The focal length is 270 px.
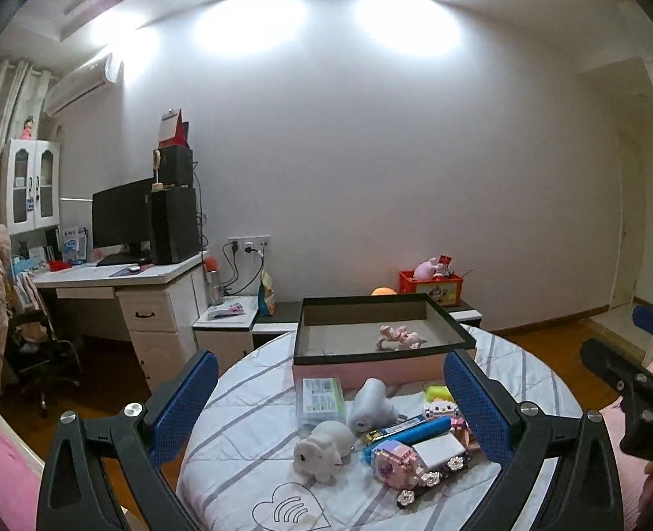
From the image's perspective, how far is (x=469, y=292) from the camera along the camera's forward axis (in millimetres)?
1611

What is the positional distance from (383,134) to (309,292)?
1.004 metres

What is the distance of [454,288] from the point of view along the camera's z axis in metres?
1.370

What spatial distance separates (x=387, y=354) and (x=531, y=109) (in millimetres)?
2187

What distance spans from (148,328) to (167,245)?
15.59 inches

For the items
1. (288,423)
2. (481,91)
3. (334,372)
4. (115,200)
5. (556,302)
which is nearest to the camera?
(288,423)

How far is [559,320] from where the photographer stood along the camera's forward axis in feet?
5.647

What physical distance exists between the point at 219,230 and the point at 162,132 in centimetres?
65.6

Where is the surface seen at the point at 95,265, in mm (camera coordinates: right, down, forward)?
(-1436, -13, 1234)

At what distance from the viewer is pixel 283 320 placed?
131.1cm

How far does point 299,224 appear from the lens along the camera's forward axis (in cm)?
147.3

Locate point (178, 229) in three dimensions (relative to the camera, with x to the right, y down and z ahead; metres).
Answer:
(-0.717, -0.175, 1.171)

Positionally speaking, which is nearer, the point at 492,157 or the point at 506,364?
the point at 506,364

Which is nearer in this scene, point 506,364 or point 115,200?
point 506,364

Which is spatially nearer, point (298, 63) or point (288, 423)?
point (288, 423)

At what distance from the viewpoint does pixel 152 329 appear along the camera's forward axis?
1.001 meters

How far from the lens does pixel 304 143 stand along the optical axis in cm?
137.7

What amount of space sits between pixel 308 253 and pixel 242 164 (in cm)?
62.9

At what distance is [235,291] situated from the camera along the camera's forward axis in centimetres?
152.0

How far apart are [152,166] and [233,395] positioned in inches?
62.67

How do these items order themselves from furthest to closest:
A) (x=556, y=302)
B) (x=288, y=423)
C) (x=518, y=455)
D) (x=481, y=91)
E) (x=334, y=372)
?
(x=556, y=302) > (x=481, y=91) > (x=334, y=372) > (x=288, y=423) > (x=518, y=455)

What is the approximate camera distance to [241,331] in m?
1.177

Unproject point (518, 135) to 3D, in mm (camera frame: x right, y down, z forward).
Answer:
(1341, -921, 1396)
